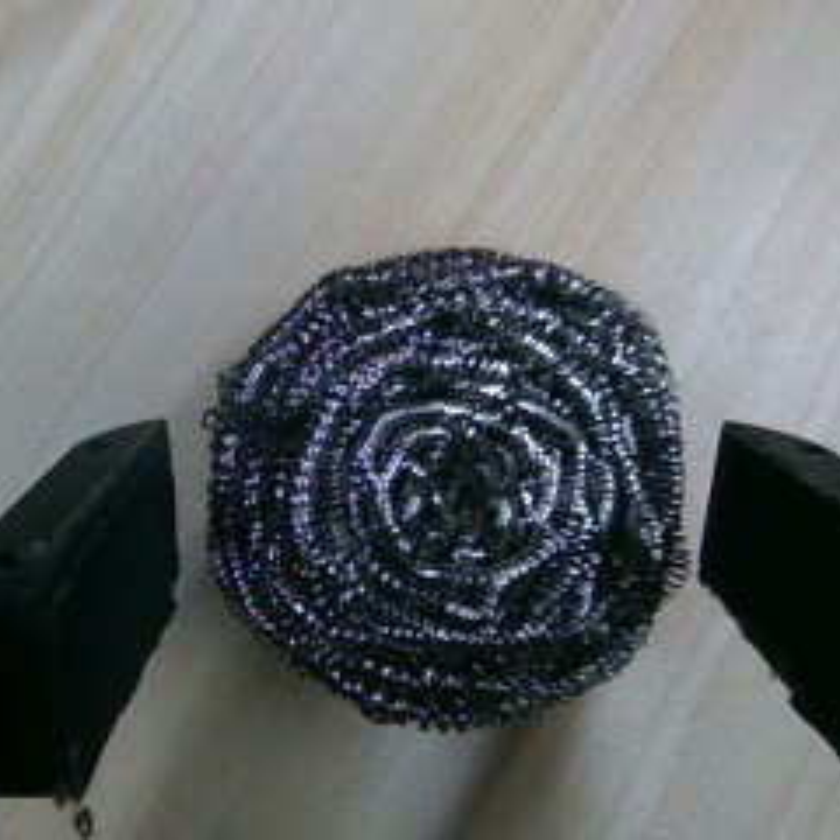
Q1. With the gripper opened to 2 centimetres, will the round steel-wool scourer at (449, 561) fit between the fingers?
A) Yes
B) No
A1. B)

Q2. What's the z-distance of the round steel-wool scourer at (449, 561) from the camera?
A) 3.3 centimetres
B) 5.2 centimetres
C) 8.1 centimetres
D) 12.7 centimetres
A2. C)

